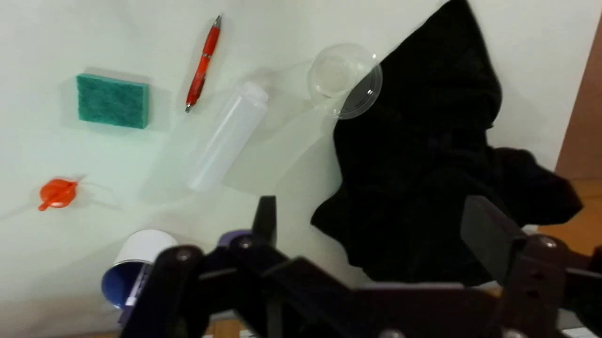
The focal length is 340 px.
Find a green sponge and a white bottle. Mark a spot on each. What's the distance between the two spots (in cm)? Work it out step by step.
Green sponge: at (114, 99), depth ≈ 44.9 cm
White bottle: at (214, 155), depth ≈ 49.6 cm
Gap across the image ≈ 13.8 cm
Depth gap = 49.6 − 44.9 = 4.7 cm
Distance = √(gap across the image² + depth gap²) = √(13.8² + 4.7²) = 14.6 cm
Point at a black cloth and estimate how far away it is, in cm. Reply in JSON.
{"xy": [419, 161], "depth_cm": 51.1}
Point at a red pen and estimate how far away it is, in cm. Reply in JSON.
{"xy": [197, 83], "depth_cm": 46.8}
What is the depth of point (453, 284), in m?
0.52
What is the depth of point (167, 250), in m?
0.11
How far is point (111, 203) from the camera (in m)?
0.54
